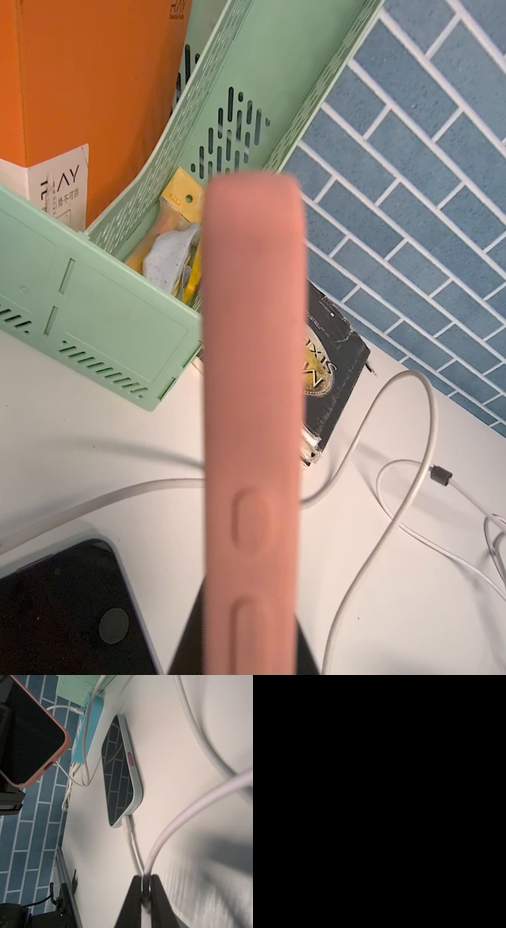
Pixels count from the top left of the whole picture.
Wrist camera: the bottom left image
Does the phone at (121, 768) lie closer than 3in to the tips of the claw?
no

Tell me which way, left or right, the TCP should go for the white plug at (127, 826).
left

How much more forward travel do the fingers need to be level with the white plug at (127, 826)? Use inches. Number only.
3

